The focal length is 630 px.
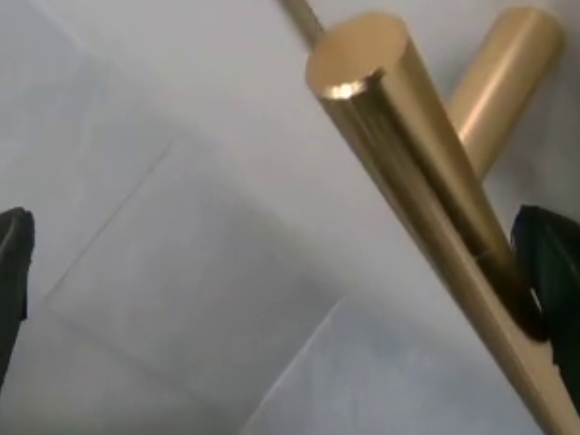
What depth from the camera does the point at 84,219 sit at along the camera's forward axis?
558 millimetres

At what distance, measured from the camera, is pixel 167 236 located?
25.33 inches

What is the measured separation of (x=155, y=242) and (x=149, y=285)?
52 millimetres

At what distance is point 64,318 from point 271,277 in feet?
0.838

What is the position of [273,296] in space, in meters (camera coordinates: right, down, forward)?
(-0.022, 0.100, 0.793)

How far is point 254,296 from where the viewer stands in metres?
0.771

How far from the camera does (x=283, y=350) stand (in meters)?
0.855

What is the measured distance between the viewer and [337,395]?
0.844 m

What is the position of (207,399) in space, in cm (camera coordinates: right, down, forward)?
(-10.7, 23.6, 80.3)

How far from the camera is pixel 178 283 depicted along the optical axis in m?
0.680

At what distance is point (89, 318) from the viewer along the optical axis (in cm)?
63.7

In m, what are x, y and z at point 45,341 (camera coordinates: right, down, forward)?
(-0.249, 0.126, 0.618)

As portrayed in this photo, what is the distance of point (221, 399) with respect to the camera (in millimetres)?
820

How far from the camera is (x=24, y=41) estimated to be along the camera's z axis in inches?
18.01

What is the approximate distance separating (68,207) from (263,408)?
1.537 feet
